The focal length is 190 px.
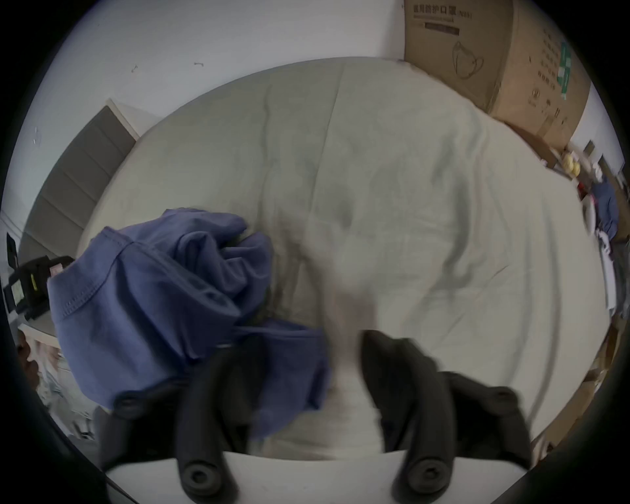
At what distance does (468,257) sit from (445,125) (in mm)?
228

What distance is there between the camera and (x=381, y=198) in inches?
6.15

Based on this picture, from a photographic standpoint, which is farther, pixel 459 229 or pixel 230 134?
pixel 230 134

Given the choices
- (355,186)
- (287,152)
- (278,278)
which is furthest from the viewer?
(287,152)

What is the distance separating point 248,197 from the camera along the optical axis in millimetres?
178

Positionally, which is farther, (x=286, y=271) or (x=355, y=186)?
(x=355, y=186)

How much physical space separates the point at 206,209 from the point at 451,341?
0.849 ft

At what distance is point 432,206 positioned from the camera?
0.147 metres

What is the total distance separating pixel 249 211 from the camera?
6.70 inches

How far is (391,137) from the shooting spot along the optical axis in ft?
0.629

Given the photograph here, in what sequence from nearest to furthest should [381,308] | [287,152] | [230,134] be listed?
[381,308] < [287,152] < [230,134]

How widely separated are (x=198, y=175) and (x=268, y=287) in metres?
0.198

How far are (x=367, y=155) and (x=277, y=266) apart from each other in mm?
149

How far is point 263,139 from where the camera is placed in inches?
8.64

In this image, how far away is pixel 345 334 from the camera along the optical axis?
12.0 centimetres

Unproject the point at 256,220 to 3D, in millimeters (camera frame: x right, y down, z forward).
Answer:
(-54, -29, 164)

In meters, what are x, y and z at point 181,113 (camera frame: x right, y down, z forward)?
(-0.496, -0.519, 0.444)

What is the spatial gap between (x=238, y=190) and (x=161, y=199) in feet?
0.501

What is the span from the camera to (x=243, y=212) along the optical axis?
6.72 inches

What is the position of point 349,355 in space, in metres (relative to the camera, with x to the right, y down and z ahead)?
(0.025, 0.074, 0.119)

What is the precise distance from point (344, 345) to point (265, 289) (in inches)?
2.84

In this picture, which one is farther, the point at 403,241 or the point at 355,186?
the point at 355,186

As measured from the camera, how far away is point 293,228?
155 millimetres
